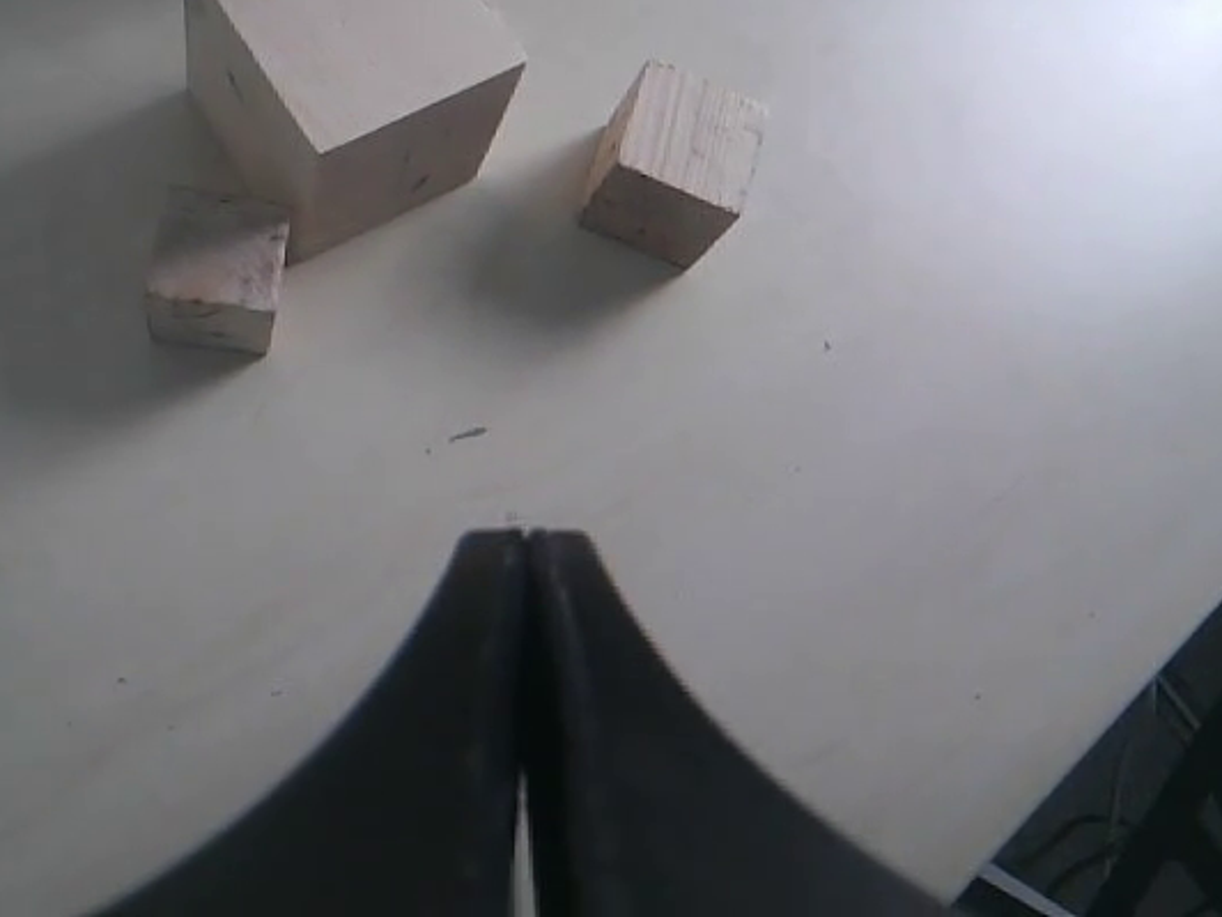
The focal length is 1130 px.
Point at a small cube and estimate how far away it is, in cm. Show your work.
Position in the image: (674, 168)
Opposite edges: (640, 248), (710, 83)
Size in the image = √((710 - 640)² + (248 - 83)²) = 179 px
Physical size ≈ 6.6 cm
Depth = focal length · physical size / size in the image = 1130 · 6.6 / 179 = 41.7 cm
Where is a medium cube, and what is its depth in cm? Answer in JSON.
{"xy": [352, 65], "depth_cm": 34.6}
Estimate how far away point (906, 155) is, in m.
0.489
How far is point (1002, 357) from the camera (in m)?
0.462
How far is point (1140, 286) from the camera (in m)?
0.494
